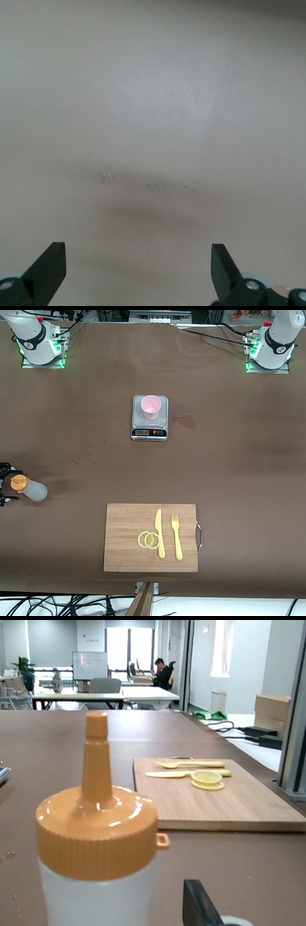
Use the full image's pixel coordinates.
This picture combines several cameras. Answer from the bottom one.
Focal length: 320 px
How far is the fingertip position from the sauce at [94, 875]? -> 4.9cm
